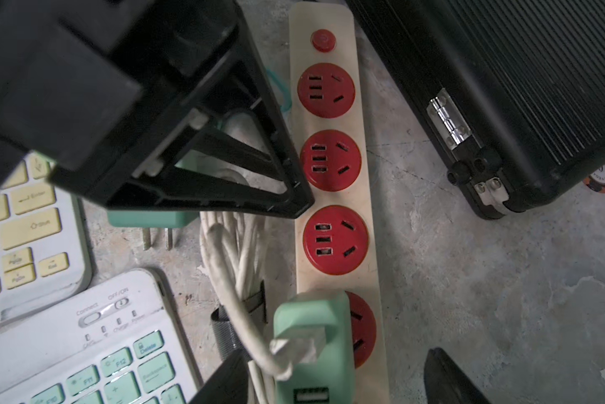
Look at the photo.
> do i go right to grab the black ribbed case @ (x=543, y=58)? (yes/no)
yes
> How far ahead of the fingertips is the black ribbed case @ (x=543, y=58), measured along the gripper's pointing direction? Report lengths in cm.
Roughly 12.9cm.
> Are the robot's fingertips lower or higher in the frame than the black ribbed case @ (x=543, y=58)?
The robot's fingertips are lower in the frame.
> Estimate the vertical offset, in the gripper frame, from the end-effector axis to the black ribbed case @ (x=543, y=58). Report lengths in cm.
Move the gripper 8.6cm up.
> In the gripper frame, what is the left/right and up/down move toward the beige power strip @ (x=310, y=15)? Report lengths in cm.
You'd move 1.5cm left and 11.1cm up.
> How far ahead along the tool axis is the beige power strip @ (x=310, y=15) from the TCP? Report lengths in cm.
About 16.7cm.
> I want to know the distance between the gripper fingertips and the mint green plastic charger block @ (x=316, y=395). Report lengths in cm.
Approximately 1.0cm.
